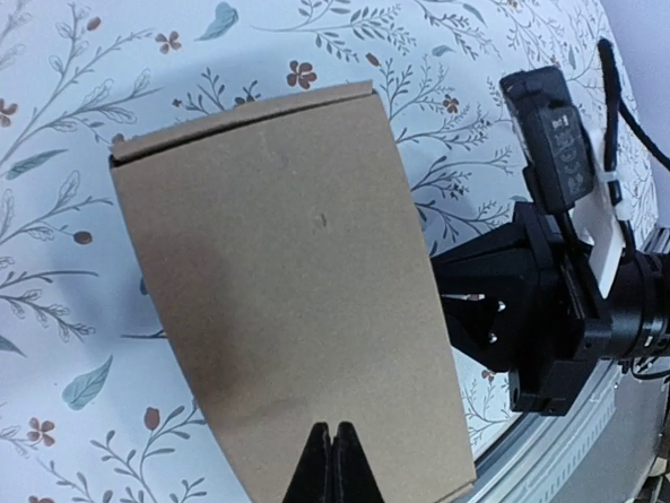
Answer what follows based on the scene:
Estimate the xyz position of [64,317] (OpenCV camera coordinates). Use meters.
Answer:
(-0.113, 0.028, 0.133)

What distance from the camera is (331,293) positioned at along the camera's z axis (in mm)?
122

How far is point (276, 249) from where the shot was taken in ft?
0.379

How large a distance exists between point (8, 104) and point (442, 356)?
20.8 centimetres

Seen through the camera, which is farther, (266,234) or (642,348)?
(642,348)

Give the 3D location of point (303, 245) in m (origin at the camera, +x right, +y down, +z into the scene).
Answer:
(-0.010, -0.002, 0.118)

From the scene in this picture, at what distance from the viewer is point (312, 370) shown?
0.398 ft

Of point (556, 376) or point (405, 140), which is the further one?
point (405, 140)

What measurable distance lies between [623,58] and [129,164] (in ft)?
2.119

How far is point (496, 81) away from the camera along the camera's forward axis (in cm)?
25.5

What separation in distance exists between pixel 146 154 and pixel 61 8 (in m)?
0.112

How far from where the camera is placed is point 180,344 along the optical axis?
0.353 ft

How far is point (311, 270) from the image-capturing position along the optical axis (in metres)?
0.119

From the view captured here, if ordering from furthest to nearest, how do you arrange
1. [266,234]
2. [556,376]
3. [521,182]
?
1. [521,182]
2. [556,376]
3. [266,234]

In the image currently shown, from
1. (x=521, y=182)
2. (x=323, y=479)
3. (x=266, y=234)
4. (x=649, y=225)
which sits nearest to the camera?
(x=323, y=479)

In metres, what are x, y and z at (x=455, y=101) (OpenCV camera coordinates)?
(0.080, -0.099, 0.233)

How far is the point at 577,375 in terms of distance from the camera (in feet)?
0.435

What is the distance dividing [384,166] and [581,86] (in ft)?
1.161

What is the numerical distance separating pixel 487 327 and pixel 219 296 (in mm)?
133

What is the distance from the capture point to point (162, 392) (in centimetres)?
15.2

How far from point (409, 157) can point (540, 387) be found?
140mm

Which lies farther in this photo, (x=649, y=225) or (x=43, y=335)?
(x=649, y=225)

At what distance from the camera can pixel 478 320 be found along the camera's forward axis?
0.188 m
